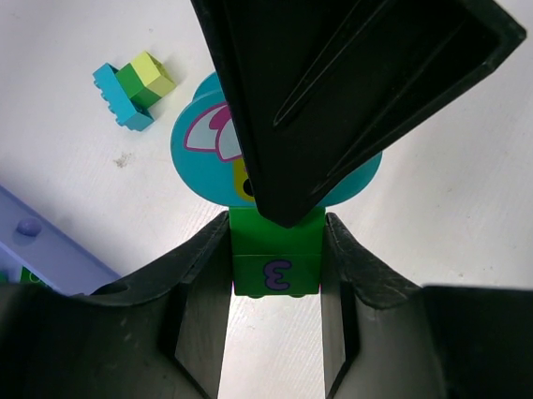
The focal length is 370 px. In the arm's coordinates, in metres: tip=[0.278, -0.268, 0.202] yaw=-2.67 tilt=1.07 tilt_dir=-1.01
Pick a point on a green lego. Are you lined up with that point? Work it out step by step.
Green lego: pixel (130, 82)
Going straight down, the gripper lands at: (274, 221)
Offset right in the image ~ -0.171 m
Offset up in the image ~ 0.140 m
Image right, in the arm's axes = (cos(yaw), sin(yaw)) = (cos(-2.67), sin(-2.67)) = (-0.891, -0.454)
Image up, in the arm's axes = (-sin(yaw), cos(yaw)) = (0.454, -0.891)
Move = offset right * image right + offset up * image up = -0.171 * (-0.891, -0.454) + 0.140 * (0.454, -0.891) = (0.216, -0.047) m
Goal = tip + move = (0.278, -0.268) + (0.216, -0.047) = (0.494, -0.315) m
Length of the move = sqrt(0.216**2 + (-0.047)**2) = 0.221 m
Lined up (within 0.02 m)? 0.221 >= 0.02, so no
